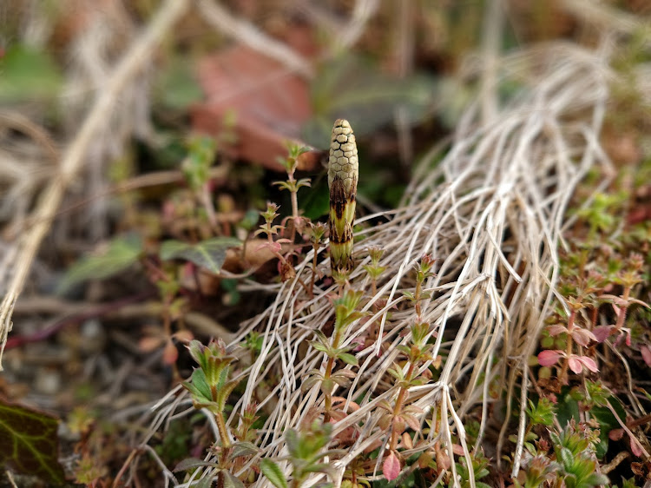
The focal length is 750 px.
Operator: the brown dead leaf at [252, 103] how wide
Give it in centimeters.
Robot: 4.8 centimeters.
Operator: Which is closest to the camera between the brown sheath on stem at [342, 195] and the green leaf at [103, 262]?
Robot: The brown sheath on stem.
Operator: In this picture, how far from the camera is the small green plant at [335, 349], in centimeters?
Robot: 20.0 centimeters.
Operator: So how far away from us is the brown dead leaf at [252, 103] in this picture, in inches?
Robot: 14.2 inches.
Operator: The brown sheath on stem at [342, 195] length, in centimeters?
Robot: 4.3 centimeters.
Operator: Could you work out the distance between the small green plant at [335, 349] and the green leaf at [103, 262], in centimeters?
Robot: 12.2 centimeters.
